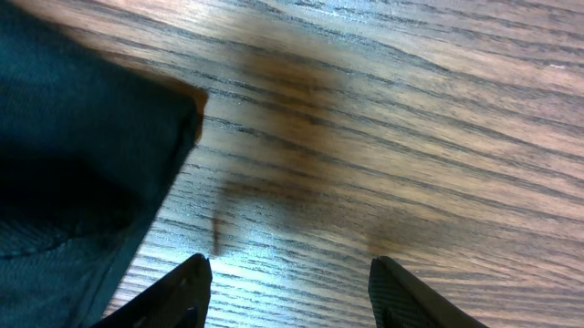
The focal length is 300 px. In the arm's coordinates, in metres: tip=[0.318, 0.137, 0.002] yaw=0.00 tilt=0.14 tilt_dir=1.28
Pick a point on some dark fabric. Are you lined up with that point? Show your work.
Dark fabric: pixel (98, 128)
Going straight down, the gripper lands at: (287, 251)
Offset right in the image ≈ -0.057 m
Offset up in the image ≈ 0.045 m
Image right, in the arm's axes = (cos(yaw), sin(yaw)) = (cos(0.00), sin(0.00)) = (1.000, 0.000)
Image up, in the arm's axes = (-sin(yaw), cos(yaw)) = (0.000, 1.000)
Move = offset right · image right + offset up · image up = -0.057 · (1.000, 0.000) + 0.045 · (0.000, 1.000) = (-0.057, 0.045) m
New position = tip + move = (0.318, 0.137) + (-0.057, 0.045) = (0.261, 0.182) m
Distance to move = √((-0.057)² + 0.045²) = 0.073 m
Lined up (within 0.02 m)? 0.073 ≥ 0.02, so no
